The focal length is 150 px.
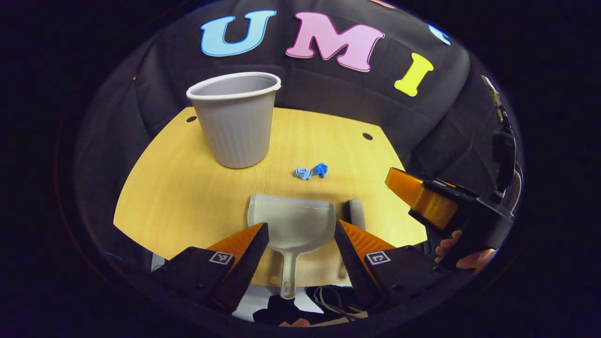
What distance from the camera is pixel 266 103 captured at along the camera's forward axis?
0.607 feet

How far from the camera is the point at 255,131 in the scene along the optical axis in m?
0.21

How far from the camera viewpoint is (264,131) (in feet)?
0.76

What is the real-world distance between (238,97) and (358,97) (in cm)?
39.3

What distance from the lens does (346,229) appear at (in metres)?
0.12

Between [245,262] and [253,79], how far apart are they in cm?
29.8

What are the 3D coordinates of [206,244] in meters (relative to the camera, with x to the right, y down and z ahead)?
(-0.148, 0.133, 0.173)

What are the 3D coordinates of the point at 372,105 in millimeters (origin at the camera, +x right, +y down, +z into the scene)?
(243, -248, 414)

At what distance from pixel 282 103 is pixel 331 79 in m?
0.18

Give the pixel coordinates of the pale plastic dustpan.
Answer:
(291, 223)

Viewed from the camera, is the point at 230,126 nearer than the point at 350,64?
Yes

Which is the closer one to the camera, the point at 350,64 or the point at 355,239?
the point at 355,239

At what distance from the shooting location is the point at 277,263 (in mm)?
181

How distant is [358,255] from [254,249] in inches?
3.07

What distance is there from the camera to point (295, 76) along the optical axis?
340mm

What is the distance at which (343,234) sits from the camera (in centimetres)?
11.7

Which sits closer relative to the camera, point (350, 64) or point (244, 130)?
point (244, 130)

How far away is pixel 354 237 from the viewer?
107 millimetres
